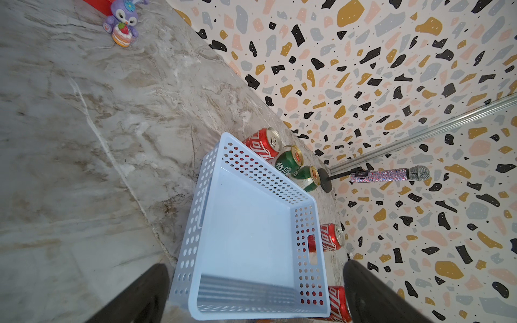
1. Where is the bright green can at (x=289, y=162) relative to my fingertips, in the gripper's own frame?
80 mm to the right, 88 mm down, 315 mm forward
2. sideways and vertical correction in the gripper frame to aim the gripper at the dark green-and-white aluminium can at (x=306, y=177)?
128 mm to the right, 139 mm down
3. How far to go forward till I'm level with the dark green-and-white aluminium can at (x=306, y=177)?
336 mm
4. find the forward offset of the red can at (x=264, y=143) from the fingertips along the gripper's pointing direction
276 mm
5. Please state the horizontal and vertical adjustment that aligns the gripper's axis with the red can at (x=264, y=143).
19 mm to the right, 31 mm down
